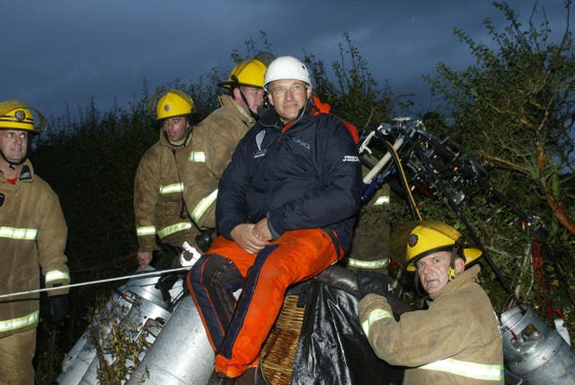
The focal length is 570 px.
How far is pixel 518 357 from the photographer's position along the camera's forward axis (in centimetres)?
344

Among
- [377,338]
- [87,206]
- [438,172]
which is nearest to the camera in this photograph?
[377,338]

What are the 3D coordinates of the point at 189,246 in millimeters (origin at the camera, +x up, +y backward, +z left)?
(-392, -4086, 709)

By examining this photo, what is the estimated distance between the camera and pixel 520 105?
425cm

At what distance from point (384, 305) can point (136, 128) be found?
6661 millimetres

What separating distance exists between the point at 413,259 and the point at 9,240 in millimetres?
3170

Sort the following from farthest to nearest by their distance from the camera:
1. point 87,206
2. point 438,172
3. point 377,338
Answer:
point 87,206
point 438,172
point 377,338

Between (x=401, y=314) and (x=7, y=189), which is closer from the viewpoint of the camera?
(x=401, y=314)

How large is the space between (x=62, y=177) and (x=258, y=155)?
6803mm

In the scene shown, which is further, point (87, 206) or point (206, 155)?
point (87, 206)

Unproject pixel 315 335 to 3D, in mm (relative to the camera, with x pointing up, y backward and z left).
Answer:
(-802, -3193, -159)

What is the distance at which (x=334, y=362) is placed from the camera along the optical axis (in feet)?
10.3

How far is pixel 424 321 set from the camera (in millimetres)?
2773

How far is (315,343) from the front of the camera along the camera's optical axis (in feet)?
10.4

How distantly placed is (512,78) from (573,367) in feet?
7.01

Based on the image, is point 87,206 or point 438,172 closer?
point 438,172

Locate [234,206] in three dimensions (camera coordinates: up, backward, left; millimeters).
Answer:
(-89, -3637, 343)

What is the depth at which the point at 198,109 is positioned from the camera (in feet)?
29.1

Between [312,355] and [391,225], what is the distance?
1.98m

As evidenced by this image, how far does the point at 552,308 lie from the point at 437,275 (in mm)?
1402

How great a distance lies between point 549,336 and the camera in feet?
11.2

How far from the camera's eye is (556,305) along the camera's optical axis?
13.2ft

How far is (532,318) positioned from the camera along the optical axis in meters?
3.43
